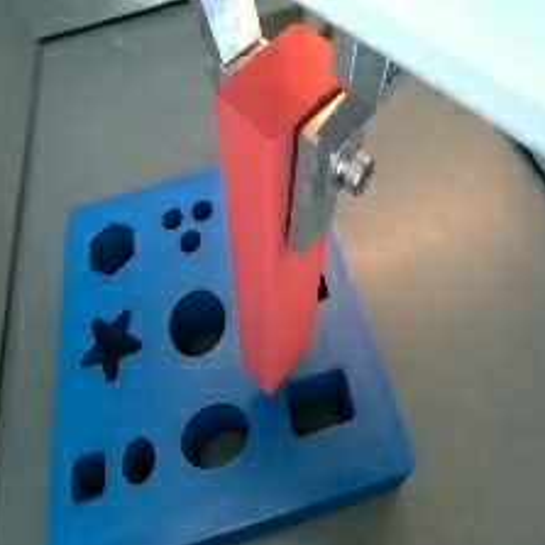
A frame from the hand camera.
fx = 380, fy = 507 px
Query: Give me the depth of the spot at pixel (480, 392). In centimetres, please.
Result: 31 cm
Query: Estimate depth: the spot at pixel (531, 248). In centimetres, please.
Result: 36 cm
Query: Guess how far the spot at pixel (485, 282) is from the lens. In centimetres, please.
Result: 35 cm
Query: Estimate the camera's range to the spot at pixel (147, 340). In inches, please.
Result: 11 in
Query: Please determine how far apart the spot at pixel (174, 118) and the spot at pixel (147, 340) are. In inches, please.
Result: 10 in
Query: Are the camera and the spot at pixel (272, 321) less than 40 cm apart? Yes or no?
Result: Yes
